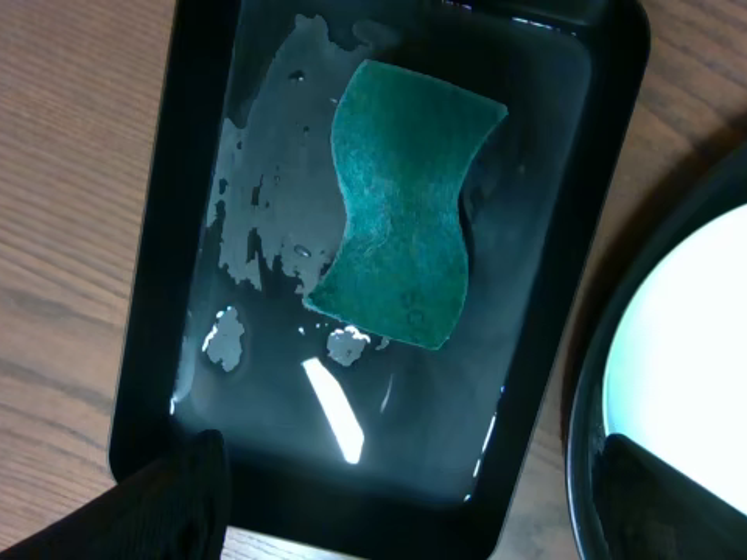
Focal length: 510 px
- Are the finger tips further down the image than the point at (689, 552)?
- No
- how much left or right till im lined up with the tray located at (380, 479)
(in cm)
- 1.7 centimetres left
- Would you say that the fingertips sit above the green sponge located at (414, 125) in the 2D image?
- No
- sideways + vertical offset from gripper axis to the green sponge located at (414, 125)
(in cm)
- 0.1 centimetres right and 3.7 centimetres up
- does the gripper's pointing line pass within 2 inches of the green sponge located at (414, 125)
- Yes
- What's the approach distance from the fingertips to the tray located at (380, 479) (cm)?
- 12.6 centimetres
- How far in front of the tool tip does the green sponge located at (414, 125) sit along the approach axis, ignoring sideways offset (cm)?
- 15.3 centimetres
